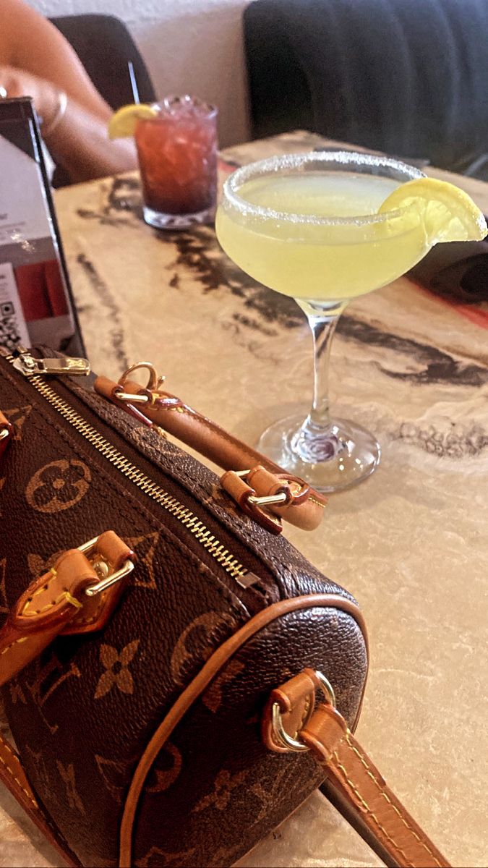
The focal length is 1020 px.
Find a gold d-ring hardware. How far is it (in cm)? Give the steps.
Location: (279, 720)
Endpoints: (279, 743), (329, 681)
Apparent span = √((329 - 279)² + (743 - 681)²) = 80 px
Actual span ≈ 2.7 cm
Distance = focal length × actual span / apparent span = 1020 × 2.7 / 80 = 34.4 cm
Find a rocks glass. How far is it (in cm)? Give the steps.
Location: (179, 163)
Endpoints: (176, 227), (181, 97)
Apparent span = √((181 - 176)² + (227 - 97)²) = 130 px
Actual span ≈ 9.9 cm
Distance = focal length × actual span / apparent span = 1020 × 9.9 / 130 = 77.7 cm
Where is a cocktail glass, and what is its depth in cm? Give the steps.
Location: (323, 273)
Endpoints: (318, 153), (326, 490)
Apparent span = √((326 - 318)² + (490 - 153)²) = 337 px
Actual span ≈ 16.9 cm
Distance = focal length × actual span / apparent span = 1020 × 16.9 / 337 = 51.2 cm
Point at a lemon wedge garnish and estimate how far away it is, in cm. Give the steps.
Location: (439, 209)
Endpoints: (393, 190), (487, 231)
Apparent span = √((487 - 393)² + (231 - 190)²) = 103 px
Actual span ≈ 4.7 cm
Distance = focal length × actual span / apparent span = 1020 × 4.7 / 103 = 46.5 cm
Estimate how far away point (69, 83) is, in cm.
90.1
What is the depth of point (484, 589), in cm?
45.9
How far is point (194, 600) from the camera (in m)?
0.343
